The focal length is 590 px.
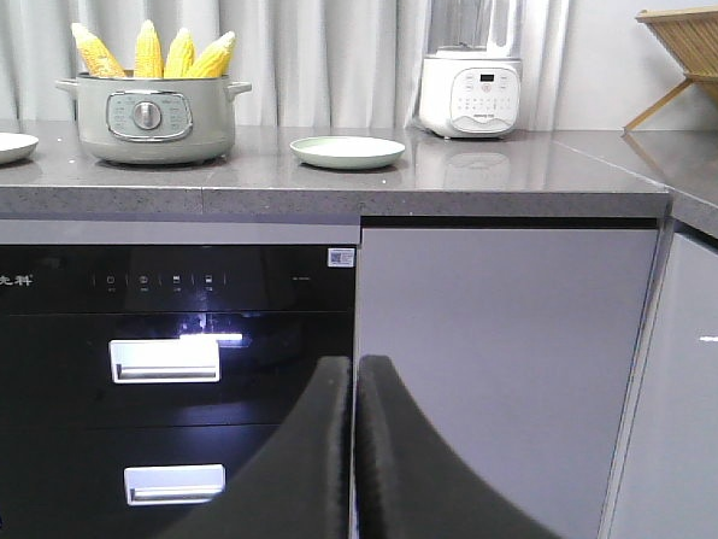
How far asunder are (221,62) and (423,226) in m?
0.416

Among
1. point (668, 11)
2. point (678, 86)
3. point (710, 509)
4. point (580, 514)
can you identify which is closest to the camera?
point (710, 509)

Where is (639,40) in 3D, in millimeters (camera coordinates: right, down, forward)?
(655, -537, 1396)

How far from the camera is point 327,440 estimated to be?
0.086 meters

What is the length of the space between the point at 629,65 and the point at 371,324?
3.189 ft

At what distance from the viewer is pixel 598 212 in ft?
2.877

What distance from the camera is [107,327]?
2.968 feet

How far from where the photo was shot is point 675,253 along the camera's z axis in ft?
2.886

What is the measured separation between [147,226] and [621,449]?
855mm

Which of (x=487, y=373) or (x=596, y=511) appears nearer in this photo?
(x=487, y=373)

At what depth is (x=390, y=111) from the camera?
4.676 feet

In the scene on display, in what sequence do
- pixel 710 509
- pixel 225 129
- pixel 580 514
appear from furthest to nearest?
pixel 580 514 → pixel 225 129 → pixel 710 509

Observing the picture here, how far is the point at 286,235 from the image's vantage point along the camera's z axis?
0.872 meters

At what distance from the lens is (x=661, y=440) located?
0.924 meters

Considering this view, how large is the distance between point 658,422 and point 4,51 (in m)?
1.498

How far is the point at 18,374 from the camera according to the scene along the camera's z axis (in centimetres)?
92.2

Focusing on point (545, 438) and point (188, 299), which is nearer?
point (188, 299)

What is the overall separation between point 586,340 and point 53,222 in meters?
0.822

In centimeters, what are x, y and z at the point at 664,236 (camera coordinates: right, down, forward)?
(45.5, -4.9, 89.9)

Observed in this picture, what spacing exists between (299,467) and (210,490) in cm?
104.5

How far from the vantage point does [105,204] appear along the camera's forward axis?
824mm

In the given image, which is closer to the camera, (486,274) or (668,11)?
(486,274)

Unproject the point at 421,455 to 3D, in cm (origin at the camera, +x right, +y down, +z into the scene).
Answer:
(0.8, 2.5, 8.2)
